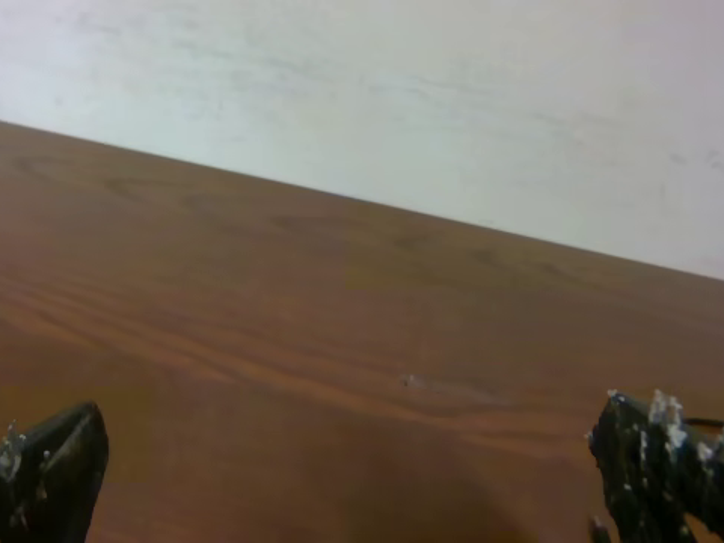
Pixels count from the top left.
Where in the image do you see a pale wall, and how far from the camera (in meters)?
<466, 106>, 0.553 m
Can you tell how far point <2, 337> is from the camera?
Approx. 0.314 m.
From this vantage point, how far off is point <306, 331>?
Approx. 0.381 m.
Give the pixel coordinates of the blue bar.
I can't answer that: there isn't a blue bar in the photo.
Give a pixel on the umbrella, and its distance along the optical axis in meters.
No umbrella in view, so I can't say.
